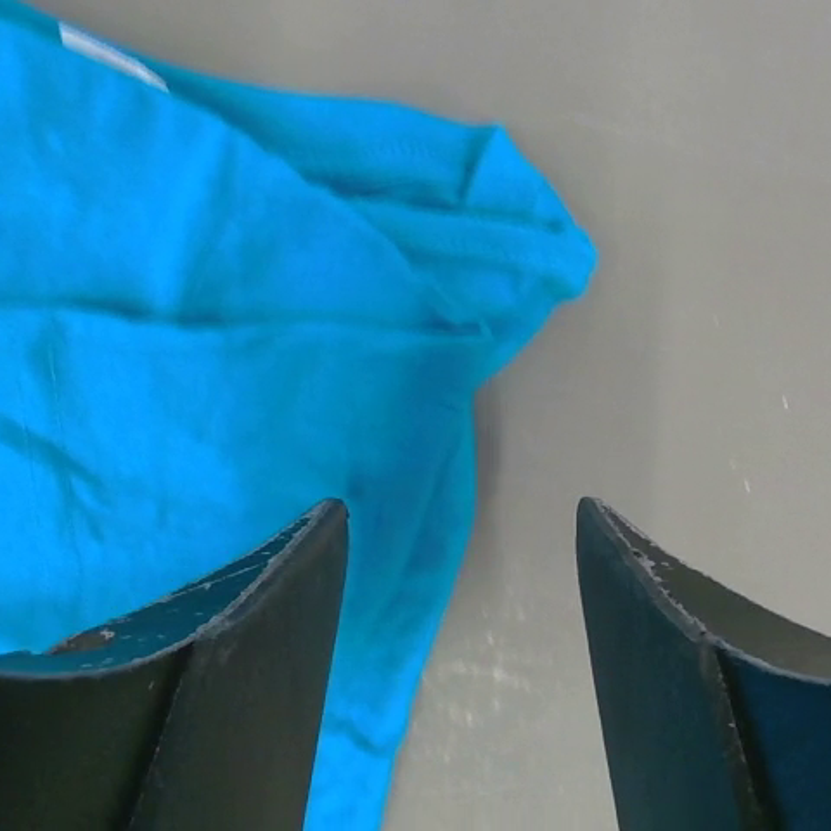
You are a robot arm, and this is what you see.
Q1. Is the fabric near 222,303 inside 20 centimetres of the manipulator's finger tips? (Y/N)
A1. Y

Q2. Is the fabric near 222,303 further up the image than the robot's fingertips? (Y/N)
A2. Y

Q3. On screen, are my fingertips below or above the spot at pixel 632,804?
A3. above

